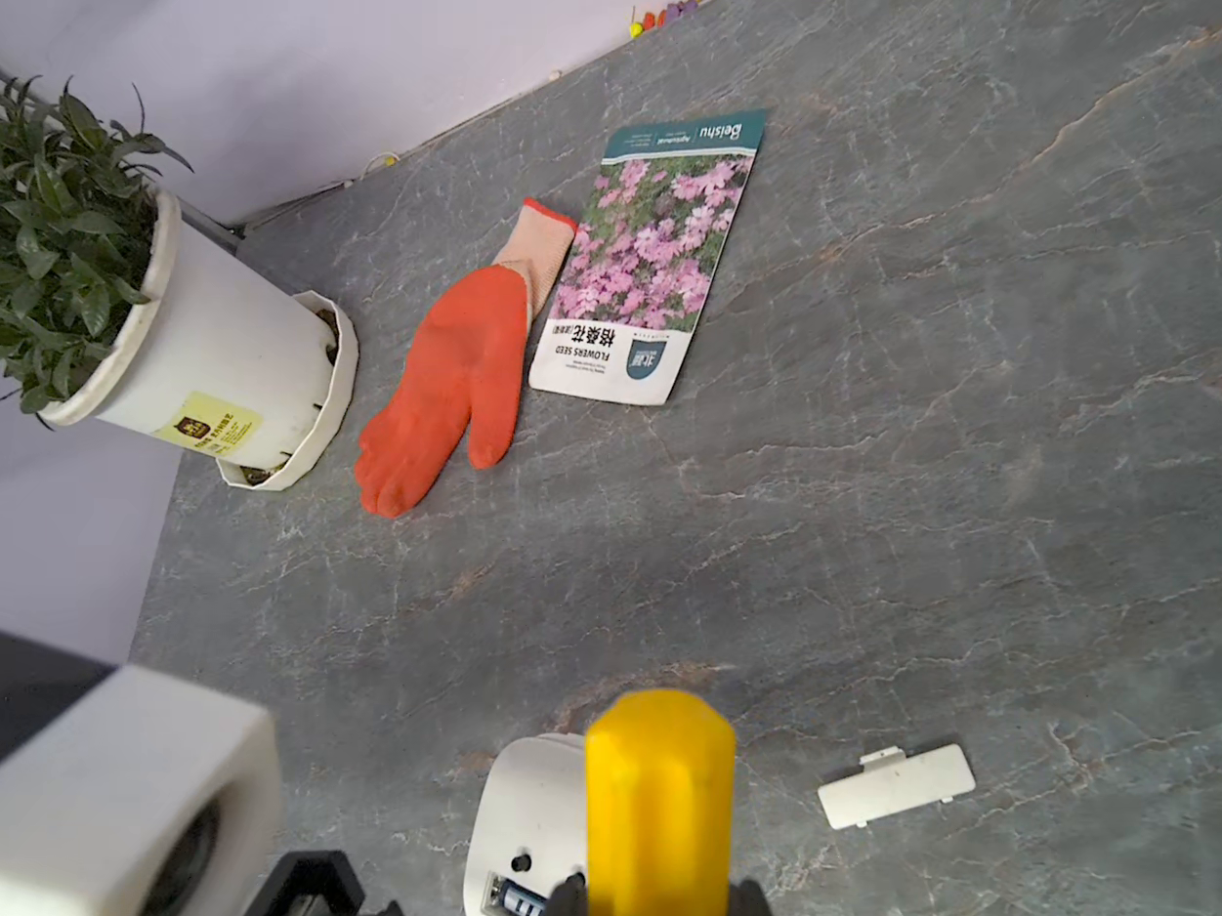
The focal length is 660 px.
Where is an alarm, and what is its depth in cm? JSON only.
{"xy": [526, 835], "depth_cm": 29.1}
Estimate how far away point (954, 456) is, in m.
0.282
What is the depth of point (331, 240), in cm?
59.7
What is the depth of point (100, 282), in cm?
38.6
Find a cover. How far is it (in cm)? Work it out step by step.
Pixel: (895, 788)
Edge pixels: (820, 803), (967, 758)
Span in pixels = sqrt((967 - 820)**2 + (803 - 758)**2) = 154 px
True span ~ 5.8 cm
Depth = focal length * true span / span in pixels = 660 * 5.8 / 154 = 24.9 cm
